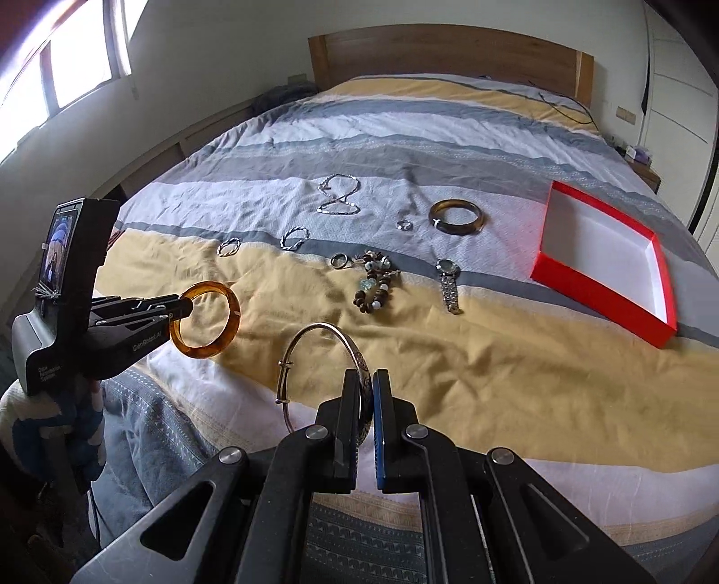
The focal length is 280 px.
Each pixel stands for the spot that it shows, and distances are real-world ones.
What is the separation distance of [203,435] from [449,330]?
0.752 ft

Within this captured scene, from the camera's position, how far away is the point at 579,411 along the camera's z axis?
0.551 feet

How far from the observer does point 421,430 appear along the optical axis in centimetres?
7.4

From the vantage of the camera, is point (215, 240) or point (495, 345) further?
point (215, 240)

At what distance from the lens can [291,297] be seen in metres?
0.27

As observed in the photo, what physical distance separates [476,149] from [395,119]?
1.128 ft

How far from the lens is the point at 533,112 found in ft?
2.89

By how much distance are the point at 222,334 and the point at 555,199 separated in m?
0.47

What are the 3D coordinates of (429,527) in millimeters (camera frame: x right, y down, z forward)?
(13, 45, 42)

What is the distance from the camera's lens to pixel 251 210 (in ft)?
1.36

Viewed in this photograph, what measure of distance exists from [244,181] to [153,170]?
1.18 m

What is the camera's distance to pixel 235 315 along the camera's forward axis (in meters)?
0.21

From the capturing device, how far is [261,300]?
27.8 centimetres

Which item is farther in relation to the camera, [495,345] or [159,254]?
[159,254]

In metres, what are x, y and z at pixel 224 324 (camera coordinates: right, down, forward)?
(-0.147, 0.019, 0.262)

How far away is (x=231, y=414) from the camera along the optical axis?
19.6 cm

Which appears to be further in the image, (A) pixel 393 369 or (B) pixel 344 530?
(A) pixel 393 369

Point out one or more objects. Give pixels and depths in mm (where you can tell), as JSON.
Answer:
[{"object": "thin metal bangle", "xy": [324, 368]}, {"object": "wristwatch", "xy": [449, 280], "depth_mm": 276}, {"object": "open red box", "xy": [602, 287], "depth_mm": 199}]
